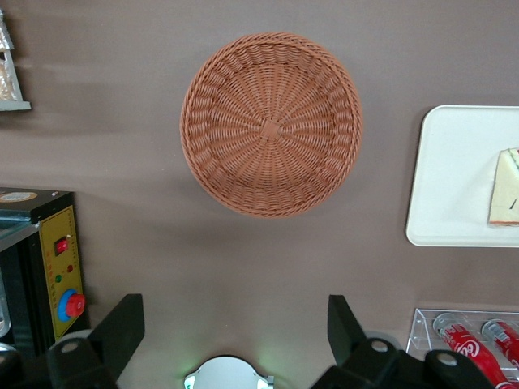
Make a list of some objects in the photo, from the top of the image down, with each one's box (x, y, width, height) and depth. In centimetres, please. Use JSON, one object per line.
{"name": "round wicker basket", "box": [180, 32, 182, 186], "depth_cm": 54.2}
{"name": "white rectangular tray", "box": [406, 105, 113, 142], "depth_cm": 56.5}
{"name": "black yellow machine", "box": [0, 187, 89, 170], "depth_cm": 51.8}
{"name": "clear plastic container", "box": [406, 309, 113, 73], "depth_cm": 68.1}
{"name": "red Coca-Cola bottle", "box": [433, 313, 82, 76], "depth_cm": 62.0}

